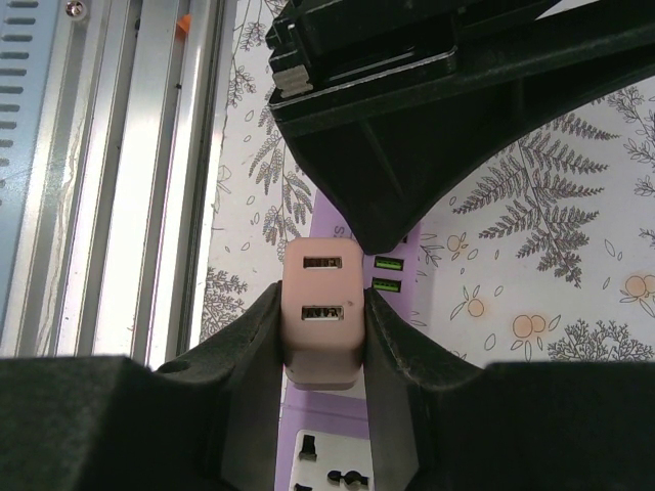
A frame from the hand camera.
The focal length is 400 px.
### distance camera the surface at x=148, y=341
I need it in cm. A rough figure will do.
about 21 cm

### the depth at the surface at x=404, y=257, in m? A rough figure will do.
about 0.18 m

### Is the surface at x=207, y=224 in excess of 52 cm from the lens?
nope

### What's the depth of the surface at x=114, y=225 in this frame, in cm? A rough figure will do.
about 22 cm

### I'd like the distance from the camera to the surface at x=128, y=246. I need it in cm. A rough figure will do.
about 21 cm

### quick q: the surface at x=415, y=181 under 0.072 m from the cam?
nope

